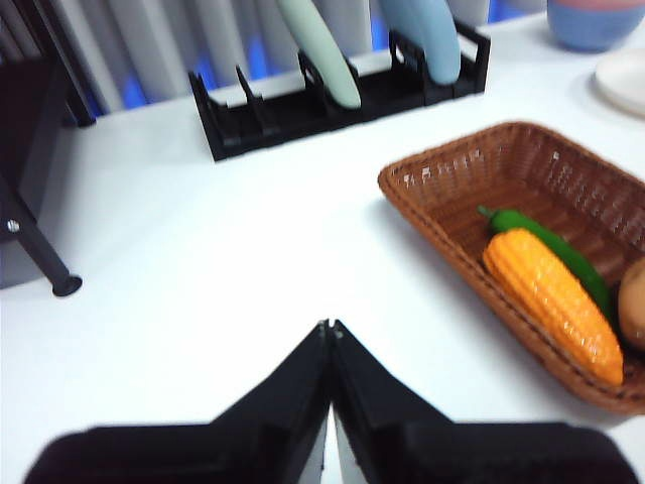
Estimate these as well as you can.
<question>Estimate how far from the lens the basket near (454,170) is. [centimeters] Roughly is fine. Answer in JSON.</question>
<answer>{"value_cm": 49}</answer>
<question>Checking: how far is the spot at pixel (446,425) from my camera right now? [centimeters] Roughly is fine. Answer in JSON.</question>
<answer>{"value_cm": 6}</answer>
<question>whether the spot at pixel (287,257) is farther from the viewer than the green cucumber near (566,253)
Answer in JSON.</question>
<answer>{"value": true}</answer>
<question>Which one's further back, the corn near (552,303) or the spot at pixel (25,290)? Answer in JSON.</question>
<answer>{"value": "spot at pixel (25,290)"}</answer>
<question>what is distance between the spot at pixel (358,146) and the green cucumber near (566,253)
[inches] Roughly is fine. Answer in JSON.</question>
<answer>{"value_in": 12}</answer>
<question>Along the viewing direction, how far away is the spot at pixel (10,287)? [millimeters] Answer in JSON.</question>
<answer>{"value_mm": 474}</answer>
